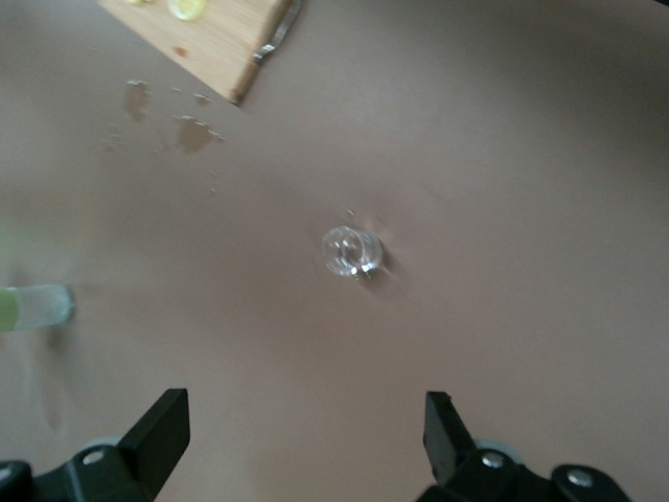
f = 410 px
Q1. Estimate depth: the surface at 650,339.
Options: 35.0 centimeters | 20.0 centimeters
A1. 35.0 centimeters

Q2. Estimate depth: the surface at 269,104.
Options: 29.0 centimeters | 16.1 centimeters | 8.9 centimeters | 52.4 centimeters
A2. 52.4 centimeters

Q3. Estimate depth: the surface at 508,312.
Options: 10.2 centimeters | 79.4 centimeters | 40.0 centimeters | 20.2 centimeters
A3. 40.0 centimeters

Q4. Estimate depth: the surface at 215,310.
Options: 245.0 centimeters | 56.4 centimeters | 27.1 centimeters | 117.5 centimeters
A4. 56.4 centimeters

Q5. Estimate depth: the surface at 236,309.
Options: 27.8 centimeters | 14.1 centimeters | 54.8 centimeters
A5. 54.8 centimeters

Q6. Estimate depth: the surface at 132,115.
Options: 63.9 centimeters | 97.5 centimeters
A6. 63.9 centimeters

